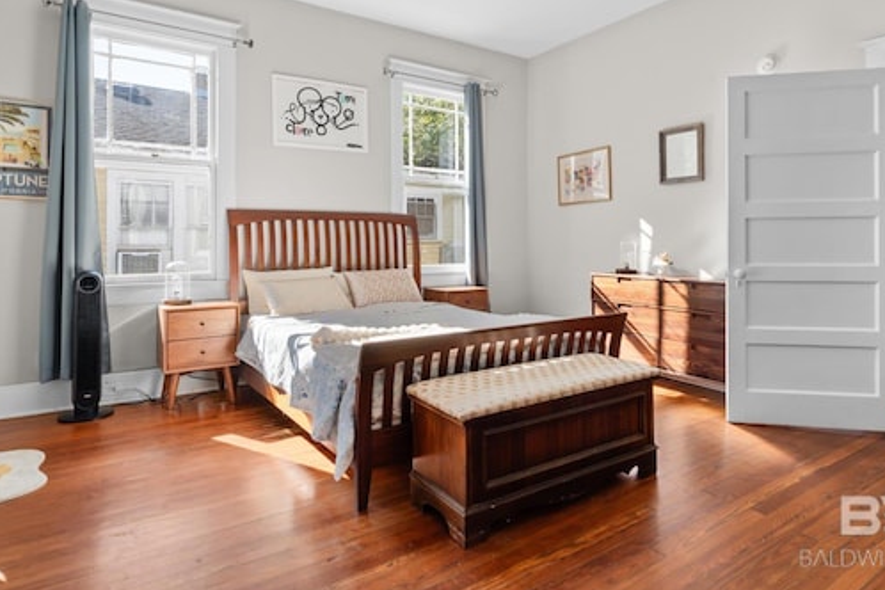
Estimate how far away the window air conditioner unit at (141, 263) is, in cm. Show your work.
Opposite edges: (116, 261), (161, 261)
Actual size ≈ 32.7 cm
Size in the image = 161 - 116 = 45 px
Focal length ≈ 550 px
Depth = focal length · actual size / size in the image = 550 · 32.7 / 45 = 399.7 cm
